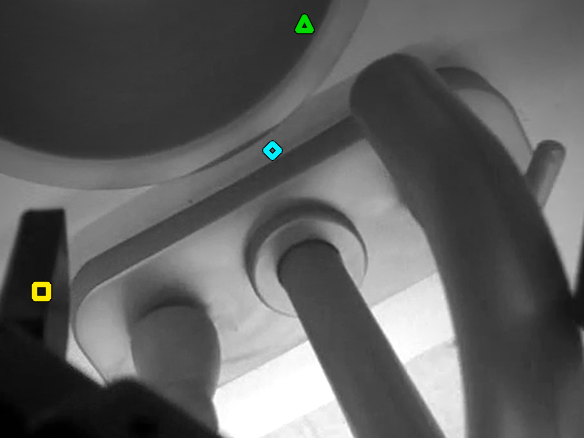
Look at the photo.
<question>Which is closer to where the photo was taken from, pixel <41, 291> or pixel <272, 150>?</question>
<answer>Pixel <41, 291>, by the look of it.</answer>
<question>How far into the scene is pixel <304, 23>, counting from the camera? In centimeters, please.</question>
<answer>Roughly 28.7 cm from the viewpoint.</answer>
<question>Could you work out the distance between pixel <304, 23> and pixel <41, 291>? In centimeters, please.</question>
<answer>approx 18.0 cm</answer>
